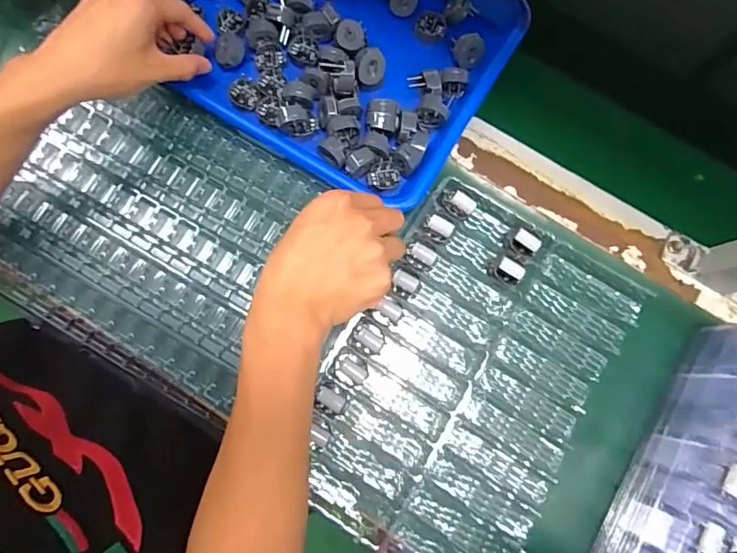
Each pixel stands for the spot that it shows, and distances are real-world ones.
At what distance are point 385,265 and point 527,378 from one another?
173mm

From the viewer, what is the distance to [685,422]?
0.390 meters

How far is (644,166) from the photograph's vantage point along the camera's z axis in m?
0.480

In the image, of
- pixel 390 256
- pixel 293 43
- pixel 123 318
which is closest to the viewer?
pixel 390 256

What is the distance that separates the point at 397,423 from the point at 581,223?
0.239 metres

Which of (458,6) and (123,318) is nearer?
(123,318)

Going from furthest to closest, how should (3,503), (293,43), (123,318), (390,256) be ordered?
1. (293,43)
2. (123,318)
3. (390,256)
4. (3,503)

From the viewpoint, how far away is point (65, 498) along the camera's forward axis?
26.2cm

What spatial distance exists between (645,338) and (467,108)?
25.0 cm

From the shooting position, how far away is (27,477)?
0.823 feet

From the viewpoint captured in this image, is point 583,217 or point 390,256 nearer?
point 390,256

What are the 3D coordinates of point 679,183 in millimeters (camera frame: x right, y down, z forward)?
(289, -88, 469)

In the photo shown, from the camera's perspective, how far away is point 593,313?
0.429 meters

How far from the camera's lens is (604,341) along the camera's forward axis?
42.4 centimetres

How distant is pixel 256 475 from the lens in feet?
0.953

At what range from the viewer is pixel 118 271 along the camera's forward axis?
40.1 cm

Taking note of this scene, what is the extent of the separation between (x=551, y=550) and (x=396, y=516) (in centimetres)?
12.1

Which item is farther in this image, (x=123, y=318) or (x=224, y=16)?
(x=224, y=16)

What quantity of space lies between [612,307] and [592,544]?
0.611 ft

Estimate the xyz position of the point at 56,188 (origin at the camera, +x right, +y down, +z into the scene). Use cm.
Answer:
(-27.6, -7.8, 41.5)

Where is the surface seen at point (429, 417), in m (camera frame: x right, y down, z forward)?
(0.049, 0.113, 0.404)

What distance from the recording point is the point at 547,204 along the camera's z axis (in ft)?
1.462
